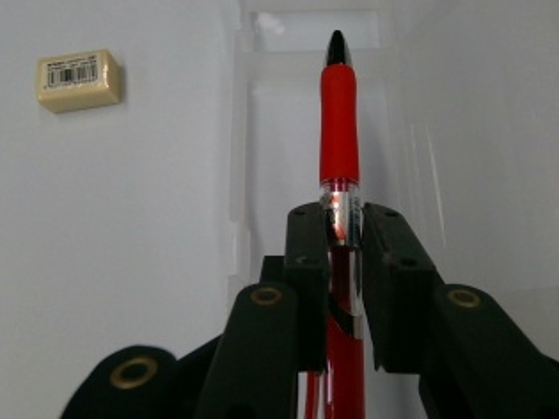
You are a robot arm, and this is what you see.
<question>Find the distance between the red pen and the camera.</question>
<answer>About 9.6 cm.</answer>
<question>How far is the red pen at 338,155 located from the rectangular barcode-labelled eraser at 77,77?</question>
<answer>About 14.3 cm.</answer>
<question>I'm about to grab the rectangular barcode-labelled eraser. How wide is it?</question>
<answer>About 2.5 cm.</answer>
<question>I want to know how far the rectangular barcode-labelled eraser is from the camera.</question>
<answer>About 17.3 cm.</answer>
